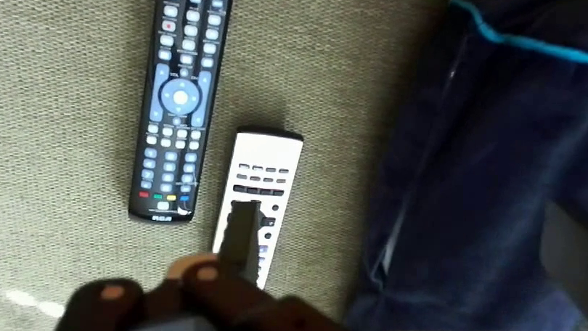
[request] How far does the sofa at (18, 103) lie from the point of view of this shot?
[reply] 37.4 centimeters
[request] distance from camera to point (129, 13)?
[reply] 35.9 centimeters
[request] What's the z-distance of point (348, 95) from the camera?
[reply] 41.5 centimeters
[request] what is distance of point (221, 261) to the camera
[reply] 12.2 centimeters
